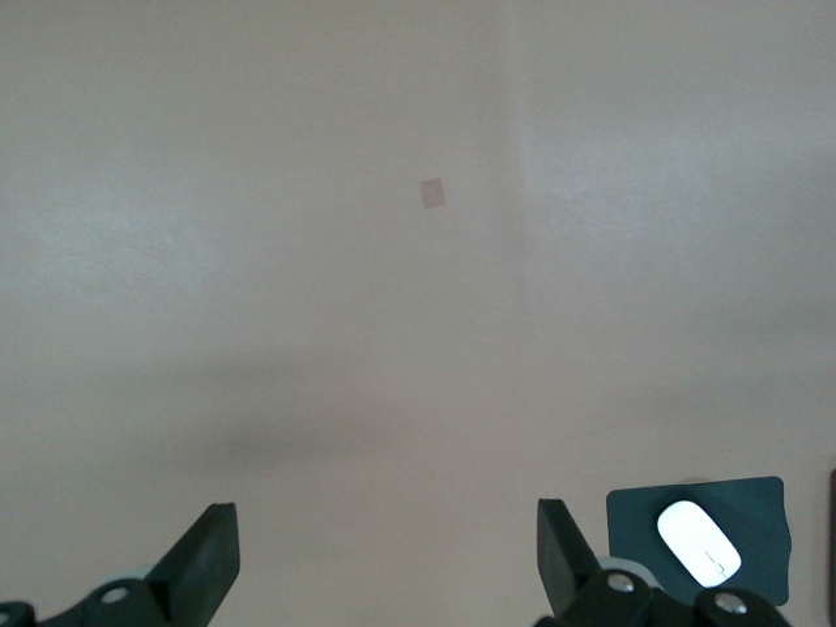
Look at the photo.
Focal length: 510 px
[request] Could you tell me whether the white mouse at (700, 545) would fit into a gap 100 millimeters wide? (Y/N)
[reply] Y
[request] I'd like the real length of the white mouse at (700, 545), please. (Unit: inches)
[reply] 4.2 inches
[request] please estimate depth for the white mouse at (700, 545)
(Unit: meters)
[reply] 0.570 meters
